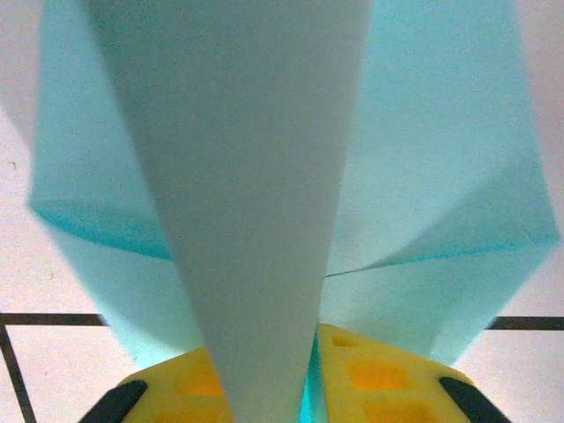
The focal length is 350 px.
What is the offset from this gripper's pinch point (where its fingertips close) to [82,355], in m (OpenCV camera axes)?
(-0.061, 0.007, 0.008)

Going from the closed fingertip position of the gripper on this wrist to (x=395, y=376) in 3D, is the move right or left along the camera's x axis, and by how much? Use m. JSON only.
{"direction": "right", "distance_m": 0.021}

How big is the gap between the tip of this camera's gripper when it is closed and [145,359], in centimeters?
4.2

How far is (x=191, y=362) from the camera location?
0.07 m

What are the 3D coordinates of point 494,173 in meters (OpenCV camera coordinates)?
(0.047, -0.009, 0.076)

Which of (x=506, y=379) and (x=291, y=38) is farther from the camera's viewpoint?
(x=506, y=379)

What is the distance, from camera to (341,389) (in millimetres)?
62

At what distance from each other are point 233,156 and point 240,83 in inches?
0.60

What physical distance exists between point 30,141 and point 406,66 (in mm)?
87

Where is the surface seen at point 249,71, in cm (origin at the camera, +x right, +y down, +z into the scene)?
(-0.6, -2.9, 7.1)

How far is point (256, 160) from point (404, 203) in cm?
3.5

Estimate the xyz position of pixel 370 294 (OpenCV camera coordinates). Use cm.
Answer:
(2.2, 2.0, 8.7)

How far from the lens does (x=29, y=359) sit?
103 millimetres

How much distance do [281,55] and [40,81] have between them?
2.17 inches

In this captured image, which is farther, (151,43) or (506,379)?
(506,379)

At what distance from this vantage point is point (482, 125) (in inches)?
2.90

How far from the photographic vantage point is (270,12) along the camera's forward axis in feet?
0.22

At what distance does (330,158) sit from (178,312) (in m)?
0.05

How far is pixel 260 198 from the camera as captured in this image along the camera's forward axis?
7.8cm

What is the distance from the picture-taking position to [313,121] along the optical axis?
7.3 cm

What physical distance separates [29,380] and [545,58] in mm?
158

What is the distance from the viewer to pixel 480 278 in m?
0.08

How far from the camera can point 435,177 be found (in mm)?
77
